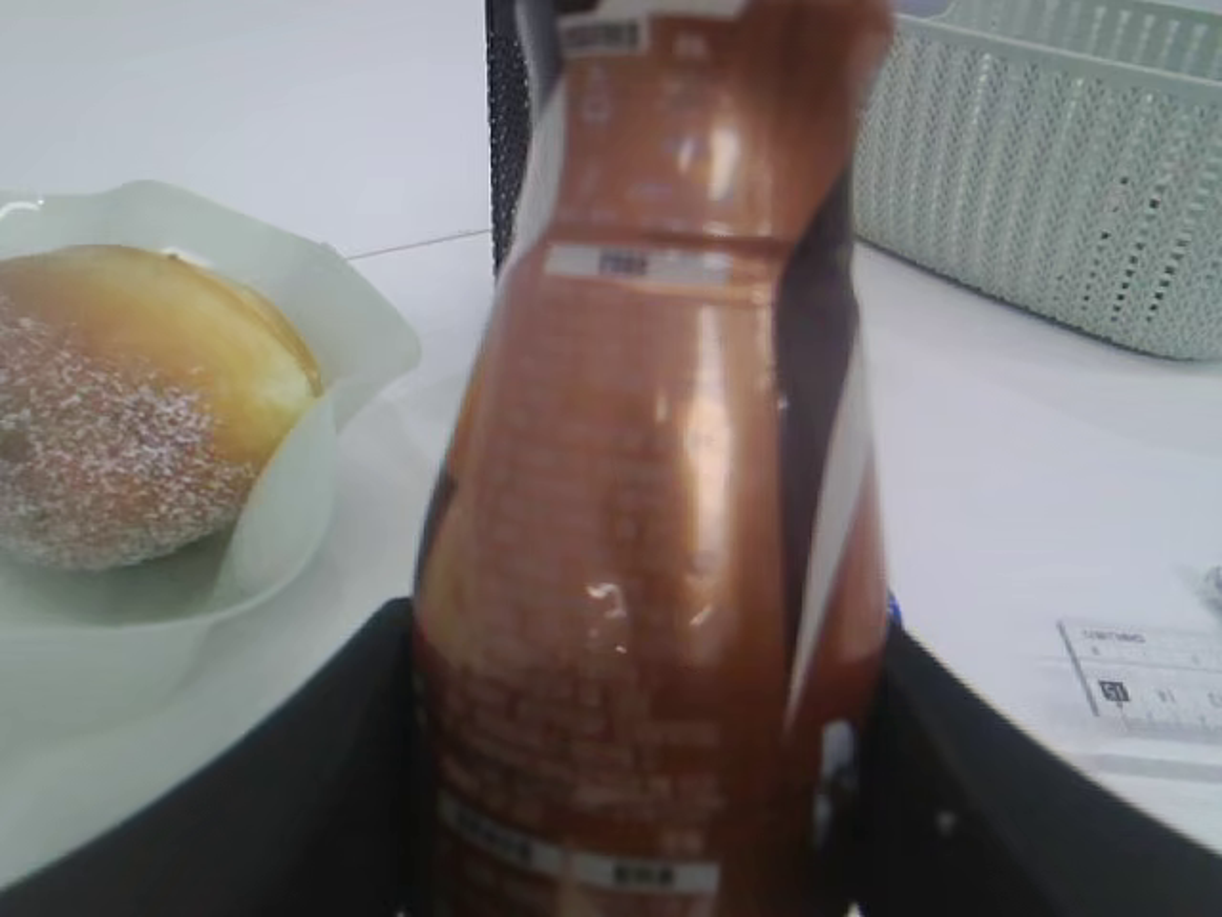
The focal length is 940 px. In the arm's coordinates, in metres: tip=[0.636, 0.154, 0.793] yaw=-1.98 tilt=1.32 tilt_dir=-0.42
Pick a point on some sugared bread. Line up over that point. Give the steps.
Sugared bread: pixel (134, 402)
Going straight down, the gripper lands at: (629, 674)
Gap right in the picture: about -0.088 m
Gap up in the picture: about 0.060 m
Picture right, in the arm's axes = (cos(yaw), sin(yaw)) = (cos(-1.98), sin(-1.98)) = (-0.398, -0.917)
Picture up, in the arm's axes = (-sin(yaw), cos(yaw)) = (0.917, -0.398)
Move = gap right * picture right + gap up * picture up = -0.088 * (-0.398, -0.917) + 0.060 * (0.917, -0.398) = (0.090, 0.057) m
Goal = tip + move = (0.636, 0.154) + (0.090, 0.057) = (0.726, 0.211) m
Length of the move = sqrt(0.090^2 + 0.057^2) = 0.107 m
Already lined up (within 0.02 m)? 0.107 >= 0.02, so no
